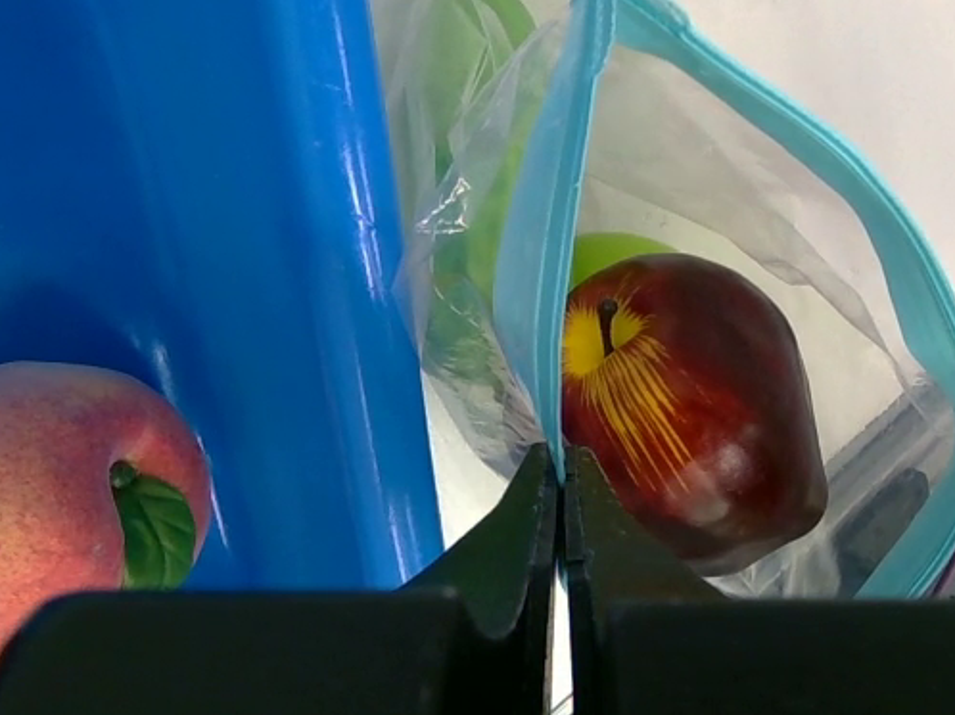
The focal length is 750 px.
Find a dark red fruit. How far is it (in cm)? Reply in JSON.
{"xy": [689, 409], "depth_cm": 16.7}
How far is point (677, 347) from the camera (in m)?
0.172
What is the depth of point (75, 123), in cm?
20.3
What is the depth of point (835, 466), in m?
0.443
